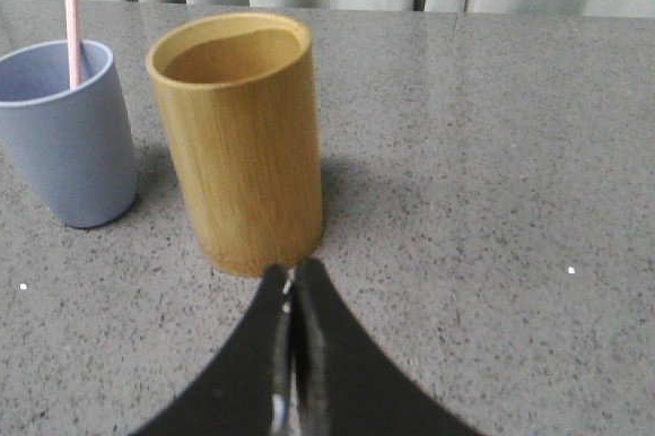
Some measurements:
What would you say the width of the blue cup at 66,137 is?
0.071 meters

